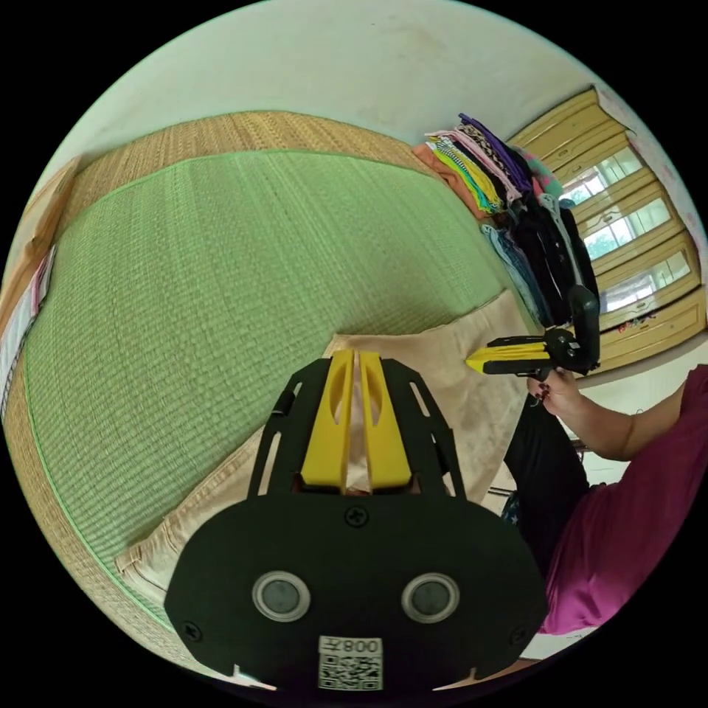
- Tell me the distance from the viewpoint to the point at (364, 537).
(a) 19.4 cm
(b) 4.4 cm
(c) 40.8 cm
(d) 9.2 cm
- (b) 4.4 cm
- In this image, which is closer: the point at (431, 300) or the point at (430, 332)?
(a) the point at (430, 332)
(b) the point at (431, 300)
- (a) the point at (430, 332)
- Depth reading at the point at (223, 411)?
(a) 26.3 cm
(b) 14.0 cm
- (a) 26.3 cm
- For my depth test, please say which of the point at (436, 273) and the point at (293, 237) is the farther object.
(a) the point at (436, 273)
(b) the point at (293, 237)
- (a) the point at (436, 273)
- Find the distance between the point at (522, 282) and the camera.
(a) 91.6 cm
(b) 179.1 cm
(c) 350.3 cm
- (a) 91.6 cm
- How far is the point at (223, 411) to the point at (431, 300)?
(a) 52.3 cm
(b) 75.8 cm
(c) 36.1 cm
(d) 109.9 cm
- (a) 52.3 cm
